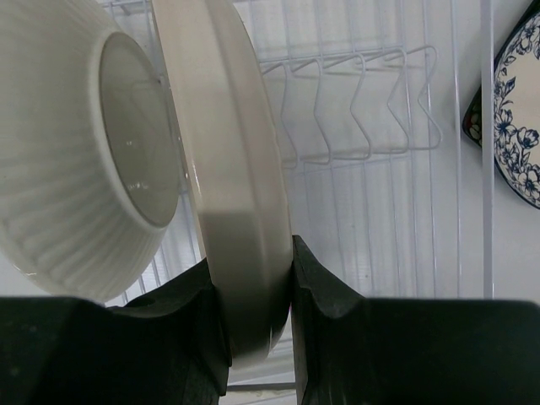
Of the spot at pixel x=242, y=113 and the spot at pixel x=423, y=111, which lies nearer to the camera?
spot at pixel x=242, y=113
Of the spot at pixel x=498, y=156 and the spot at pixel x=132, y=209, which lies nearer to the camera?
spot at pixel x=132, y=209
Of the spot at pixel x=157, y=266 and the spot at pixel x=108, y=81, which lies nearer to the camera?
spot at pixel x=108, y=81
